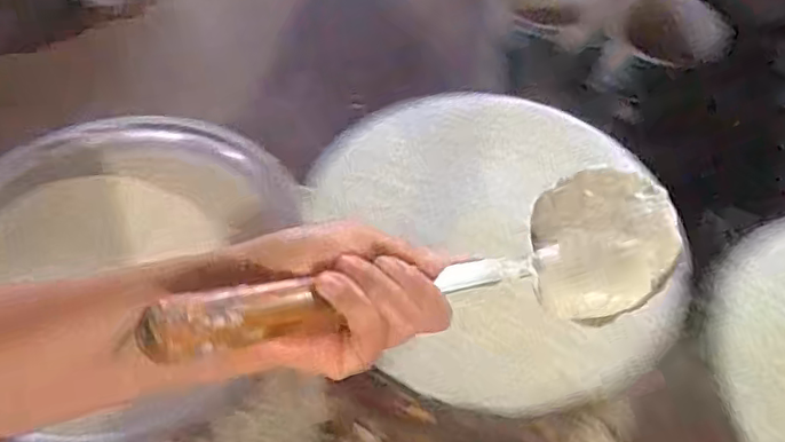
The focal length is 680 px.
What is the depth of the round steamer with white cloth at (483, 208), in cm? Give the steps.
Edges: (306, 178), (655, 178)
Physical size ≈ 37.3 cm
Apparent size = 655 − 306 = 349 px
Depth = focal length × physical size / apparent size = 680 × 37.3 / 349 = 72.7 cm
